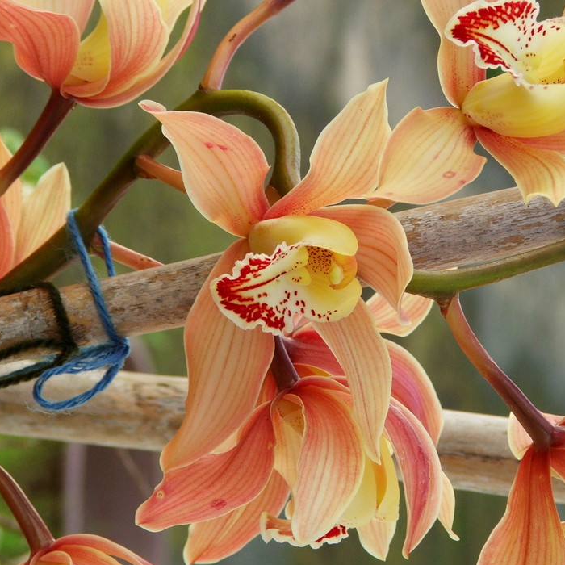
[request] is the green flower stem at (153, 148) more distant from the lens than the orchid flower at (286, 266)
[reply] Yes
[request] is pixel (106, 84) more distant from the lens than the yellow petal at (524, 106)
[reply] Yes
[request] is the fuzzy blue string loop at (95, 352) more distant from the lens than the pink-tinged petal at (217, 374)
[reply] Yes
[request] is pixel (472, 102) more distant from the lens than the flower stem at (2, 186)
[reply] No
